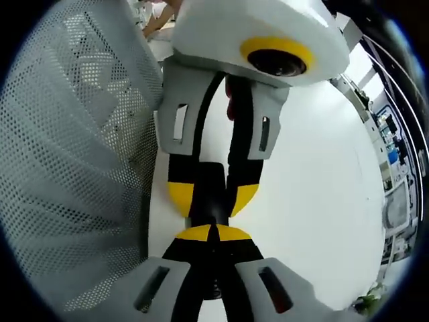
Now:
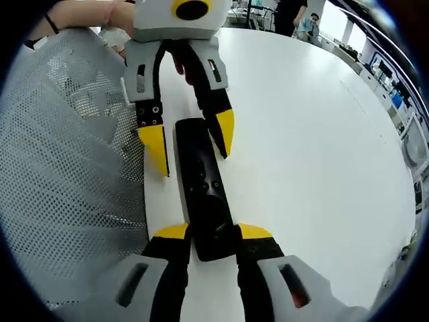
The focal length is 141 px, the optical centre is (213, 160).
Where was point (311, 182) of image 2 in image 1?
[299, 243]
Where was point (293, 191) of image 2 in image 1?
[283, 250]
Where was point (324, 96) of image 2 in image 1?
[333, 156]
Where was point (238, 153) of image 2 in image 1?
[249, 210]
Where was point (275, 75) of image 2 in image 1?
[299, 122]
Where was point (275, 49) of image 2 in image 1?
[302, 86]
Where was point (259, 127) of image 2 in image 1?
[273, 186]
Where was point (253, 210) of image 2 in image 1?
hidden
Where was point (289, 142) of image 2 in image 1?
[293, 205]
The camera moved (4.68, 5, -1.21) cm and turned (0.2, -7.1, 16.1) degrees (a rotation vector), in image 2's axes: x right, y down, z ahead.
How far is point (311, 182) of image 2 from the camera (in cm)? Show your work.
Match in image 1: (299, 243)
Lens distortion: too large to triangulate
Depth by eye ≈ 13.9 cm
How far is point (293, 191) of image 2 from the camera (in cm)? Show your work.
Match in image 1: (283, 250)
Lens distortion: too large to triangulate
Depth by eye ≈ 13.6 cm
